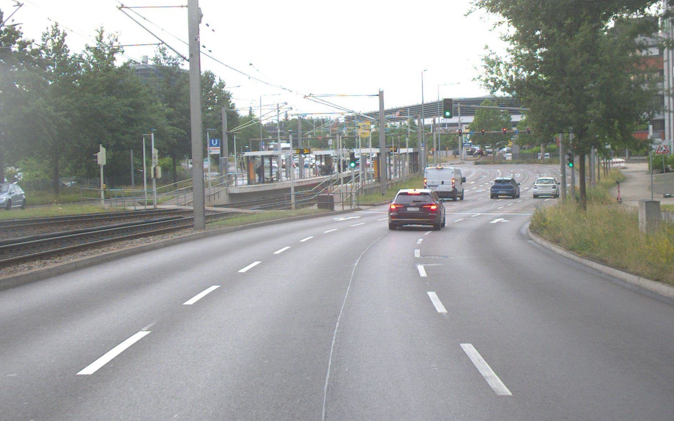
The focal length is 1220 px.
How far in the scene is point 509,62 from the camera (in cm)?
3737

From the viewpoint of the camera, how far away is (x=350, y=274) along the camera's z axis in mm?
21226

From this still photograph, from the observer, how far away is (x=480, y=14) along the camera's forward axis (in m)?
21.5

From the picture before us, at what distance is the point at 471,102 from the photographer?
63.6m

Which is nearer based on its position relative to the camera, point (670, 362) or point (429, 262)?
point (670, 362)

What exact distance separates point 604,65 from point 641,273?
18145mm

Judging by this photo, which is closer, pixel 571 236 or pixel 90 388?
pixel 90 388

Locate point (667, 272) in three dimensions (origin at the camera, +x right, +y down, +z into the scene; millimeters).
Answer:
(5055, 941, 18665)

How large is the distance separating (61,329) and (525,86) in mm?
25939

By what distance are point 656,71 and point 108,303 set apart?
23181 mm

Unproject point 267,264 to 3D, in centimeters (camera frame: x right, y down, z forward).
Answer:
(-135, 105, 2374)

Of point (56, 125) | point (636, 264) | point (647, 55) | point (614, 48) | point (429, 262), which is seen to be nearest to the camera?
point (636, 264)

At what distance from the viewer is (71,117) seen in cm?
7942

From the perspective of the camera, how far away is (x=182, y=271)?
21.7 m

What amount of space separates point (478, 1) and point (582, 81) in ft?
49.8

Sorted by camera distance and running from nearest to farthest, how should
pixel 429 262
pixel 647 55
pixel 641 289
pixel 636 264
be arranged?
pixel 641 289 → pixel 636 264 → pixel 429 262 → pixel 647 55

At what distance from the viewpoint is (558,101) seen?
35937mm

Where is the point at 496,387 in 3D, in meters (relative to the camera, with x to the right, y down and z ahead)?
(1.24, 1.36, 9.48)

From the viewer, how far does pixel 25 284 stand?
18.0 m

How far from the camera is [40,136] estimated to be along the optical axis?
79.8 meters

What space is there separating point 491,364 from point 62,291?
8399mm

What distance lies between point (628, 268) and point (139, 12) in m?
22.1

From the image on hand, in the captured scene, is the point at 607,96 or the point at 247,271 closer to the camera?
the point at 247,271
